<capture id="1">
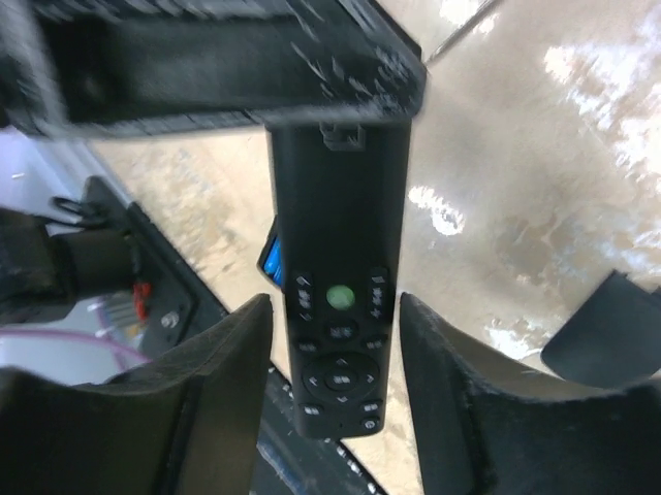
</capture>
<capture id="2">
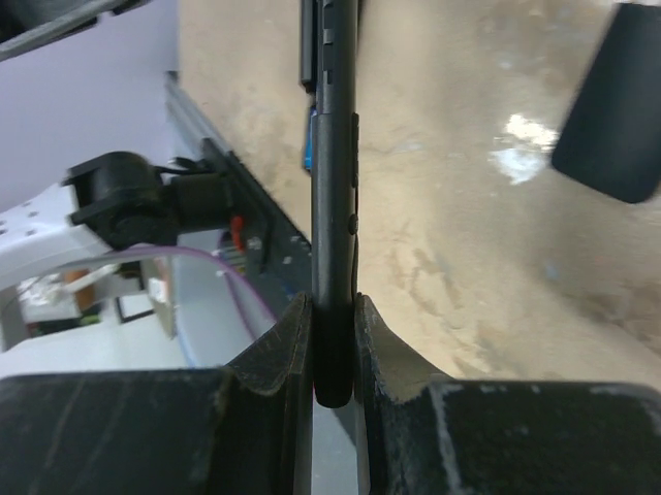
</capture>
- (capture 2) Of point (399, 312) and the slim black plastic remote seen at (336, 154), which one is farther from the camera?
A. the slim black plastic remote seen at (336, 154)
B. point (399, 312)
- B
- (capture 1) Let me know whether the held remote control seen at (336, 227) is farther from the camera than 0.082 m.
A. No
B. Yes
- B
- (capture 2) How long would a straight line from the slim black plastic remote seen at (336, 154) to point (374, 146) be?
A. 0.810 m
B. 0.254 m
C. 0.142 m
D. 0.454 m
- C
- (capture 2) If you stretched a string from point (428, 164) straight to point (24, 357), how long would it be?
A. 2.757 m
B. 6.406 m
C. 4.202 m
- A
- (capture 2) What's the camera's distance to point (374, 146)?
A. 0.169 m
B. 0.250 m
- B
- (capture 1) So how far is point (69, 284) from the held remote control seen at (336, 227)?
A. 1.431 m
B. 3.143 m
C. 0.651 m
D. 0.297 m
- D
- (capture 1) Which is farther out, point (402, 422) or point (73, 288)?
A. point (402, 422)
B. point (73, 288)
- B
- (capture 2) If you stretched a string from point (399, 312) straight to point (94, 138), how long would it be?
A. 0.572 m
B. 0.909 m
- A
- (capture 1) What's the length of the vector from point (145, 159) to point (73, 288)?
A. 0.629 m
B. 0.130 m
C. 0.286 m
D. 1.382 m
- B
